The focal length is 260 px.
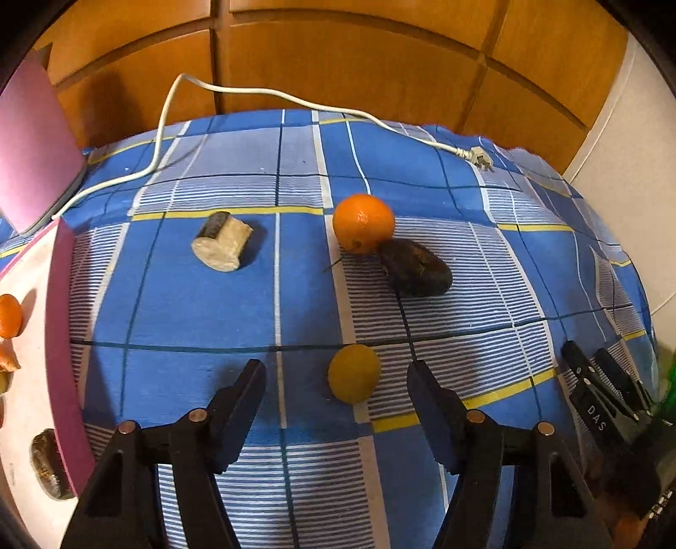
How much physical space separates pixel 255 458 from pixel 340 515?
0.05 m

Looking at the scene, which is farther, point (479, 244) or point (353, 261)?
point (479, 244)

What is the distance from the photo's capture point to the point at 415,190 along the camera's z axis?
0.750 ft

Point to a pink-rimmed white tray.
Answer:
(64, 359)

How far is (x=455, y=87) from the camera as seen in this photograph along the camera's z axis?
0.915ft

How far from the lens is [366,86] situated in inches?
11.20

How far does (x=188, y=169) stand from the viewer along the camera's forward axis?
20.3 centimetres

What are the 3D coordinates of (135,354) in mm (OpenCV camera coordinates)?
(-118, 35, 116)

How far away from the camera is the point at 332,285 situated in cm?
16.3

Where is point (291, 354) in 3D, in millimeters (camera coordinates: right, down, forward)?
(-24, 32, 135)

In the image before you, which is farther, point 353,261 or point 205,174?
point 205,174

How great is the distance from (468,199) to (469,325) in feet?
0.49

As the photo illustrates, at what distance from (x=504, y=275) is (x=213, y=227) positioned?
8.88 inches

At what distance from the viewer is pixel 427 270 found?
142mm

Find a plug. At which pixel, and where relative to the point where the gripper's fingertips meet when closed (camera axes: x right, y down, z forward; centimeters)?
(480, 156), offset (18.9, -21.4, 13.6)

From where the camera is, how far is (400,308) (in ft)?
0.53

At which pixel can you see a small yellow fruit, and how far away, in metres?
(354, 373), 0.116 metres

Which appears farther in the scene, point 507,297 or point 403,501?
point 507,297

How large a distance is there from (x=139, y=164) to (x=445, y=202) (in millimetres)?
338

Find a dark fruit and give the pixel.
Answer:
[47, 469]

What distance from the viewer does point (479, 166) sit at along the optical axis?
275mm

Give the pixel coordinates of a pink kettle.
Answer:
[30,139]
